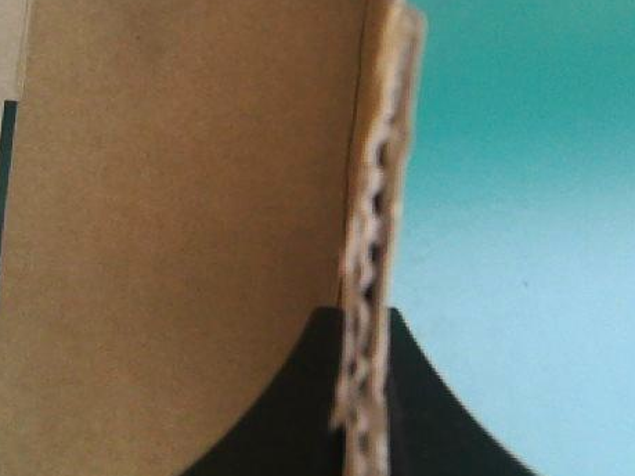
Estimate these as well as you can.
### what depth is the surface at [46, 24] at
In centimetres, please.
Around 23 cm.

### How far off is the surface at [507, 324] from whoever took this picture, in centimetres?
The depth is 30 cm.

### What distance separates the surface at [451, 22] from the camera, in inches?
Roughly 12 in from the viewpoint.

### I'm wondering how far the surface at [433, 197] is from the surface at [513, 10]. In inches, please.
It's about 4 in.

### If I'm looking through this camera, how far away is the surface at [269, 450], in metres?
Roughly 0.08 m from the viewpoint.

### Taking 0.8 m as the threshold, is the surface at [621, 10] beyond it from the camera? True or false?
False

